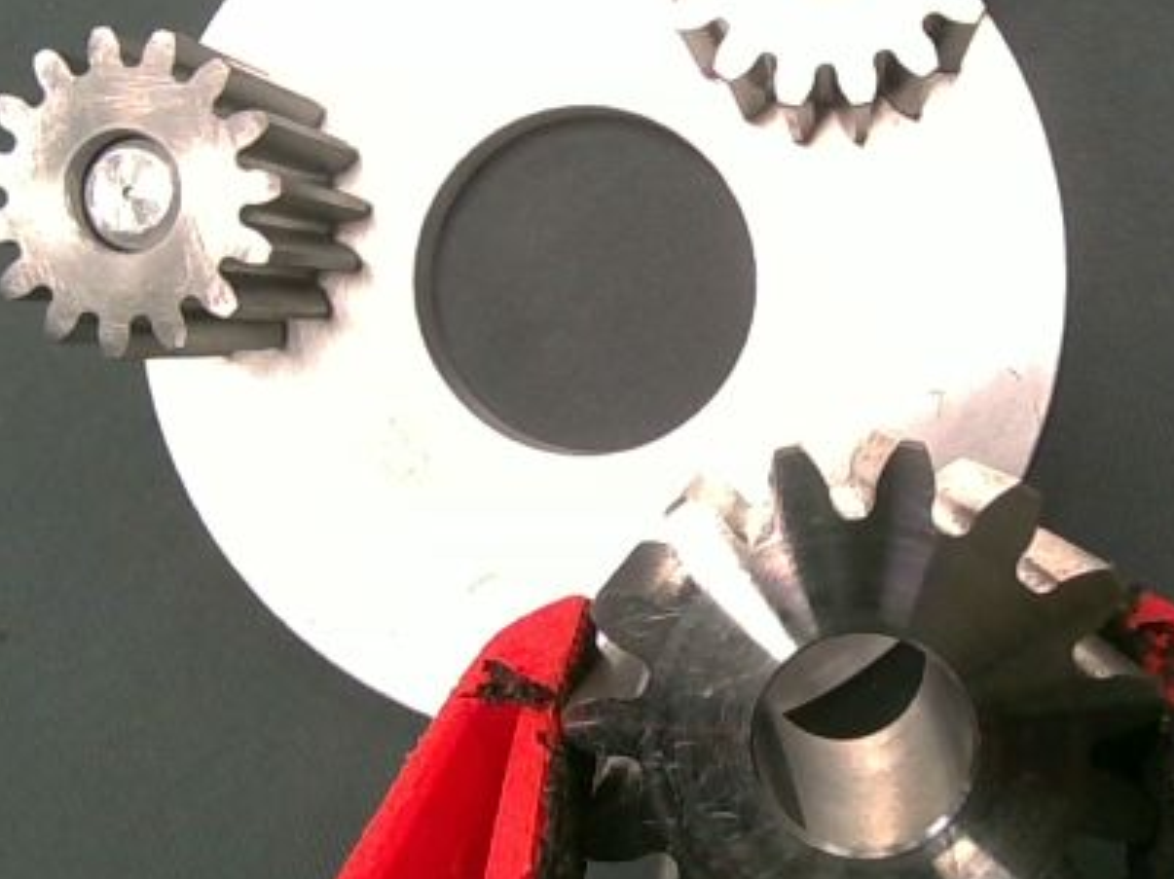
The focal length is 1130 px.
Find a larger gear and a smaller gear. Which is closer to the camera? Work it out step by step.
Larger gear: pixel (772, 611), depth ≈ 7.7 cm
Smaller gear: pixel (173, 208), depth ≈ 14.5 cm
Compare the depths: 7.7 < 14.5
Closer: larger gear
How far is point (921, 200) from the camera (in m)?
0.164
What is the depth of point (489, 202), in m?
0.175
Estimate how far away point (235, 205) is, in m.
0.143
